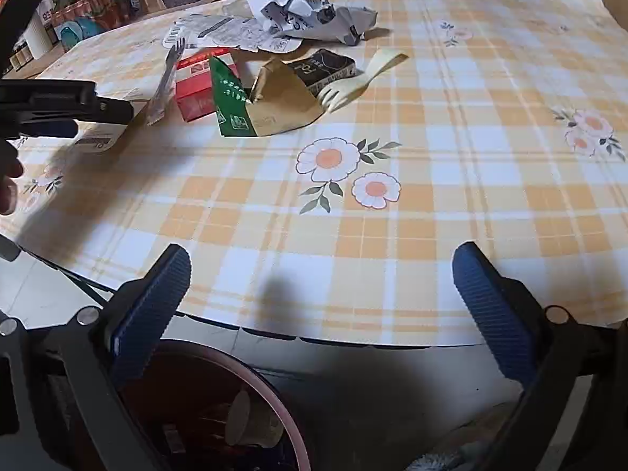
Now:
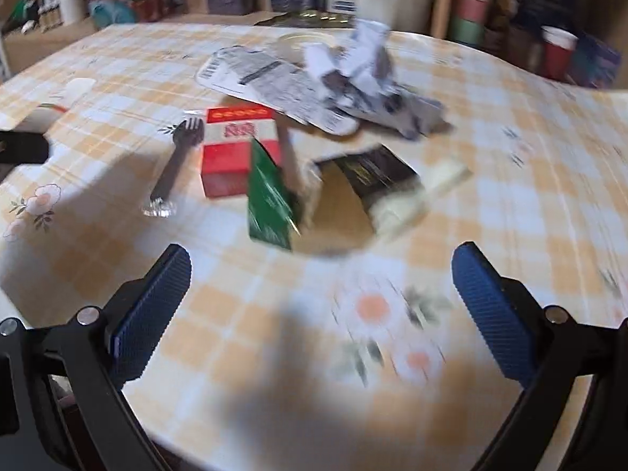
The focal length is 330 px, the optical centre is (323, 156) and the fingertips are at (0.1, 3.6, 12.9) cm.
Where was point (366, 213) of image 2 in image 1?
[313, 93]
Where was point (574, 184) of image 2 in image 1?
[514, 52]
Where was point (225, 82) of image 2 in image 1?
[186, 39]
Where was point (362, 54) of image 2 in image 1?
out of view
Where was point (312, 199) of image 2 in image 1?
[260, 82]
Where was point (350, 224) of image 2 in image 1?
[301, 103]
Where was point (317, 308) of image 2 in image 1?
[282, 168]
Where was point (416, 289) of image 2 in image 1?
[365, 139]
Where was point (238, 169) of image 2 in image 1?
[205, 88]
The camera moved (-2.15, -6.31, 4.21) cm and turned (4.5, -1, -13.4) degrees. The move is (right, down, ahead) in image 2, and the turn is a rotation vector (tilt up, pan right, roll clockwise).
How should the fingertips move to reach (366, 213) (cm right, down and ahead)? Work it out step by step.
Match in image 1: (313, 93)
Lens distortion: small
Without the rotation = (313, 93) rotated by (-4.5, 1, 13.4) degrees = (330, 119)
Shift in y = 119 − 213 = -94 px
Pixels from centre = 119 − 156 = -37 px
Depth = (focal length × move down − pixels from centre × move ahead) ÷ shift = (330 × (-6.31) − (-37) × 4.21) ÷ (-94) = (-2082.3 − (-155.77)) ÷ (-94) = -1926.53 ÷ (-94) = 20.5 cm
Right of the camera = (x − centre x) × depth ÷ focal length = (366 − 323) × 20.5 ÷ 330 = 2.7 cm
Down from the camera = (y − centre y) × depth ÷ focal length = (213 − 156) × 20.5 ÷ 330 = 3.5 cm
Offset = (right, down, depth) − fingertips = (2.7, 3.5, 20.5) − (0.1, 3.6, 12.9) = (2.6, -0.1, 7.6) cm
Would the fingertips close on that exact spot? no
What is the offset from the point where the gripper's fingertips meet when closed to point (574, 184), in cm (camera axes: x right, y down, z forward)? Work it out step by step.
Match in image 1: (514, 52)
Lens distortion: too large to triangulate
Estimated depth ≈ 24.6 cm
Right of the camera ≈ 24.0 cm
Down from the camera ≈ 2.7 cm
Offset = (right, down, depth) − fingertips = (24.0, 2.7, 24.6) − (0.1, 3.6, 12.9) = (23.9, -0.9, 11.7) cm
Would the fingertips close on that exact spot? no
